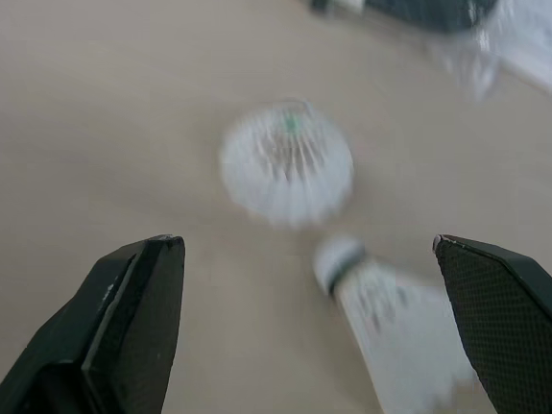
Depth estimate for the spot at column 280, row 146, please. Measure in meters. No need to be exact.
=> 0.20 metres
Which lies at the greater depth: the spot at column 281, row 233 or the spot at column 471, row 335?
=> The spot at column 281, row 233
How much larger is the depth of the spot at column 544, row 67 than that of the spot at column 228, row 132? Measure in meters. No need to be exact.
=> 0.11 metres
Find out if the spot at column 118, row 314 is farther than 0.03 metres from the camera
=> Yes
